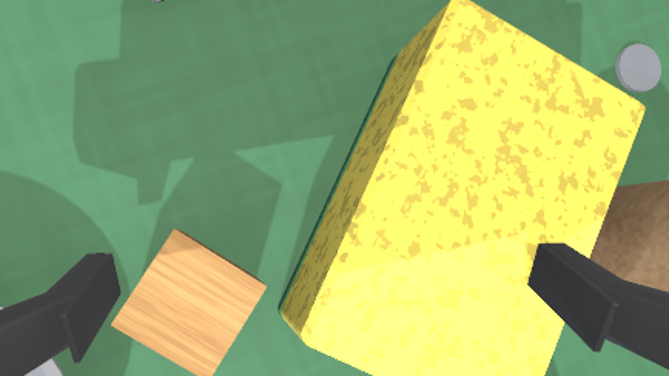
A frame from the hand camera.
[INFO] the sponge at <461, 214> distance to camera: 10.2 cm
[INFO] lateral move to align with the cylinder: right: 9.0 cm
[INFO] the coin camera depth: 15.7 cm
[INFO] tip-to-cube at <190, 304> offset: left: 3.3 cm; down: 0.9 cm; back: 0.3 cm
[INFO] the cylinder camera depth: 11.5 cm
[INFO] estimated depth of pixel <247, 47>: 13.6 cm
